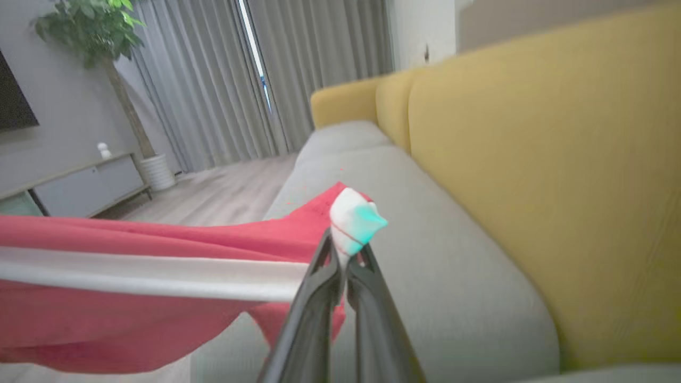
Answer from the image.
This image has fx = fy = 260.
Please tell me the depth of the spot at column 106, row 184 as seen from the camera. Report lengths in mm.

The depth is 2062 mm.

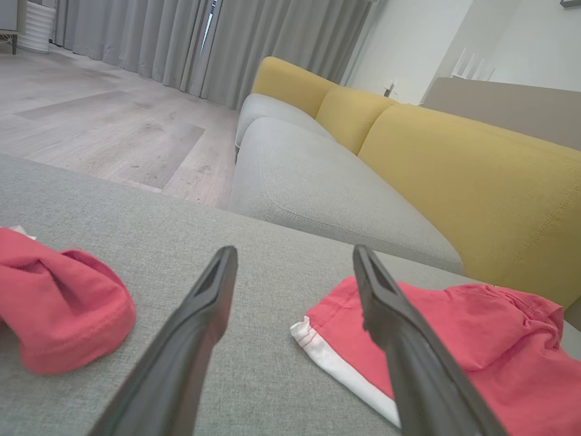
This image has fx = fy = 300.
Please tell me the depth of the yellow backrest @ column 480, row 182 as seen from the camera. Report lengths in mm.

The depth is 820 mm.

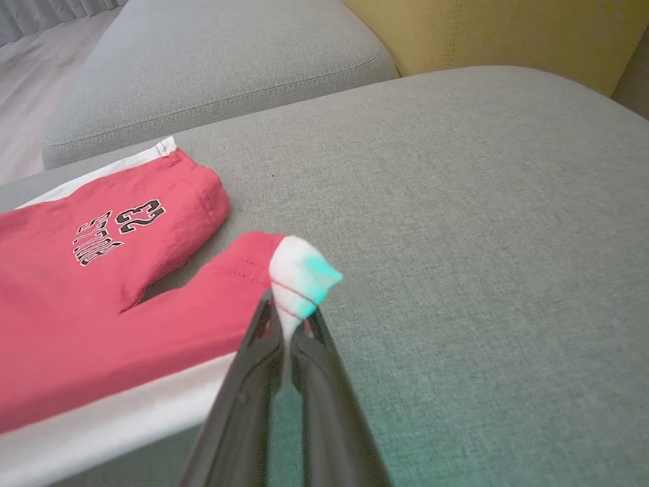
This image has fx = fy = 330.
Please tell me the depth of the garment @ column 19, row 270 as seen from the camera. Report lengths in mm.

The depth is 180 mm.

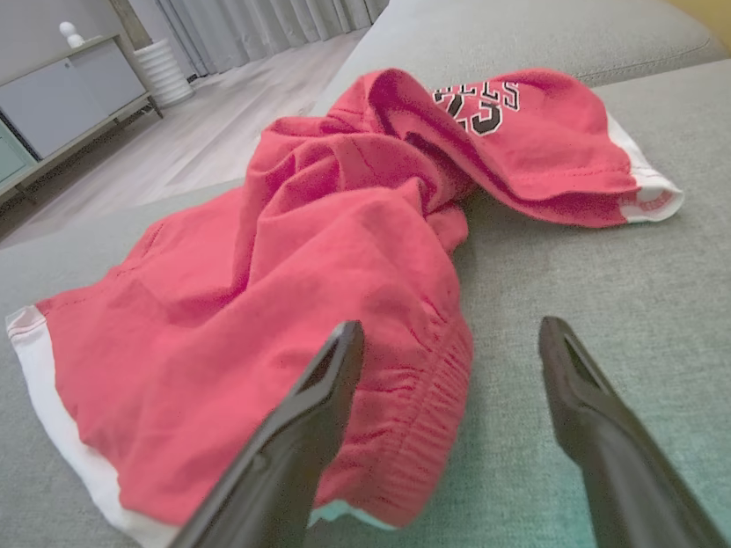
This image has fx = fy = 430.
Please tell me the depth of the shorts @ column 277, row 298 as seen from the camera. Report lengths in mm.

The depth is 135 mm.

